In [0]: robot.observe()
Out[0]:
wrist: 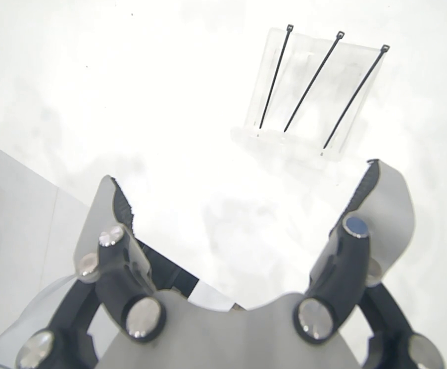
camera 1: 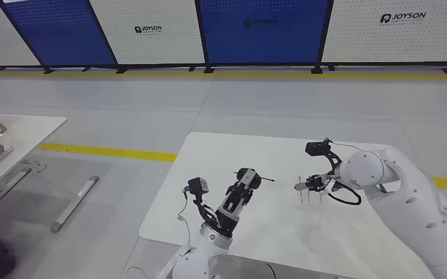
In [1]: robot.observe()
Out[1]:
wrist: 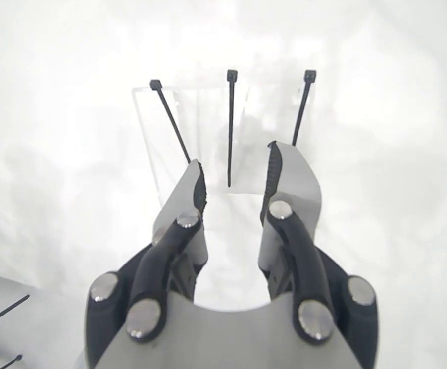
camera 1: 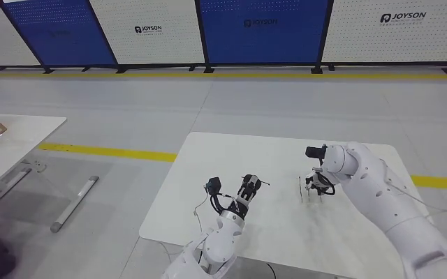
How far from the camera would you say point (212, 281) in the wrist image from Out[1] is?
24.4 cm
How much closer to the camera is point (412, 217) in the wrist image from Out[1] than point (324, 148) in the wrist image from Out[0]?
6.7 cm
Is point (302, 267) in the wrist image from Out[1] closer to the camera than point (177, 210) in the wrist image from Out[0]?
Yes
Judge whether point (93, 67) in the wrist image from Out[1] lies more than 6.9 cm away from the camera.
Yes
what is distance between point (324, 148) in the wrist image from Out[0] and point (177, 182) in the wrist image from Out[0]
18.5 cm
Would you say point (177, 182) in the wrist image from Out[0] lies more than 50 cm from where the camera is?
No
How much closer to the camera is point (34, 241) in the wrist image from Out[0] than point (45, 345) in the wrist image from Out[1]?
114.2 cm
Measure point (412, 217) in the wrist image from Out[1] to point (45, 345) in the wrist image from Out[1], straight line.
372.8 cm
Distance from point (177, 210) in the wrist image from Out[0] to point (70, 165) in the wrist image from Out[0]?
18.2 cm
